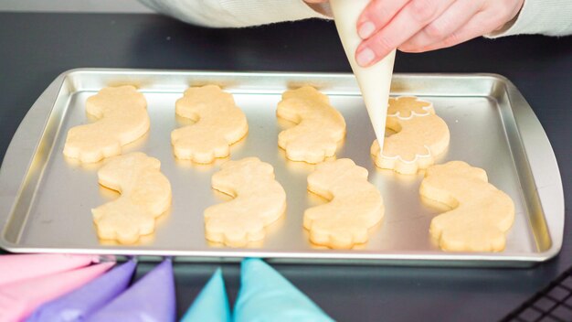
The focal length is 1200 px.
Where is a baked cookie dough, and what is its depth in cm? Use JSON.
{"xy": [468, 209], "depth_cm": 93.4}
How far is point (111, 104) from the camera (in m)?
1.06
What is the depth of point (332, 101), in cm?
109.4
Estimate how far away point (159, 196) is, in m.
0.94
